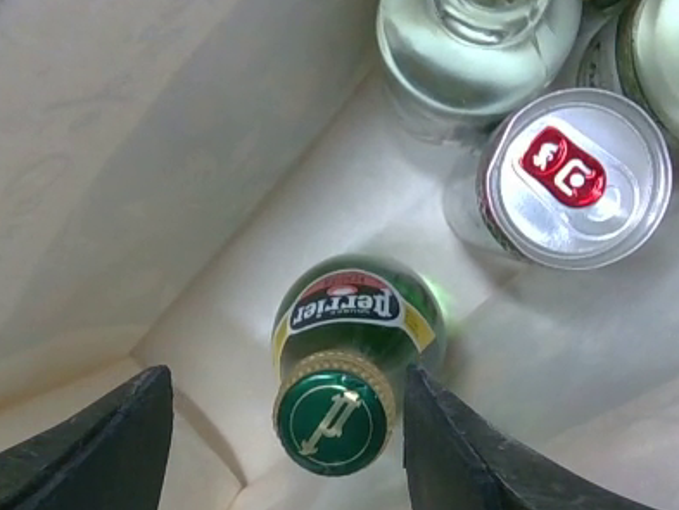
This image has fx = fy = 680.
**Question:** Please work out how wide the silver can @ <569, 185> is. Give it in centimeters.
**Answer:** 5.3 centimeters.

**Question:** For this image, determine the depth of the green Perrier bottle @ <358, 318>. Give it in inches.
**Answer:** 8.2 inches.

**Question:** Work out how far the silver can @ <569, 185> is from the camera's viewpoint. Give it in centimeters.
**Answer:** 19.4 centimeters.

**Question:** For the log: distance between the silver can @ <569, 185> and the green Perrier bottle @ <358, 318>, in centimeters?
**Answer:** 7.2 centimeters.

